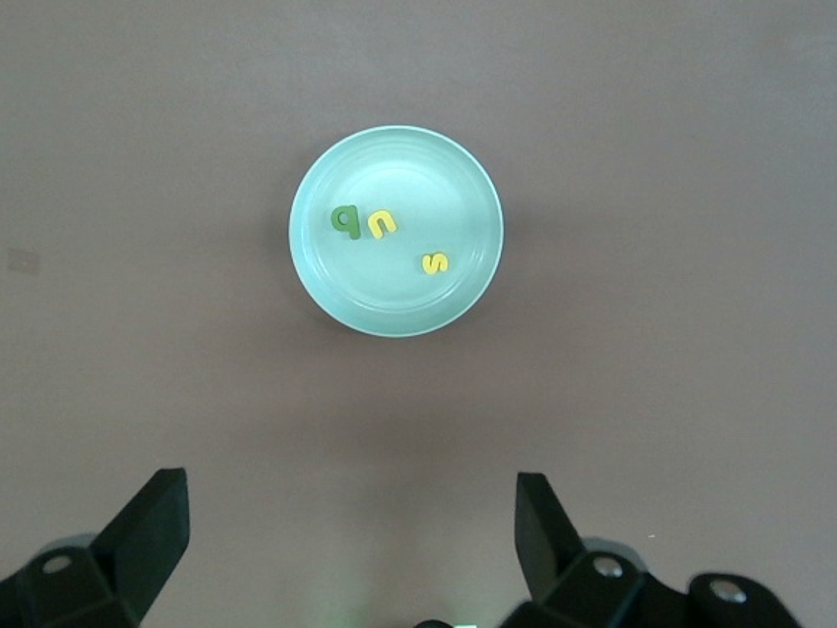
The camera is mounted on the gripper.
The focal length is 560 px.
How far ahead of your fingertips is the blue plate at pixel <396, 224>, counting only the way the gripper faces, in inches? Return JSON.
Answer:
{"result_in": 14.9}
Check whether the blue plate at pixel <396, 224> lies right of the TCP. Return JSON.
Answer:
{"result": true}
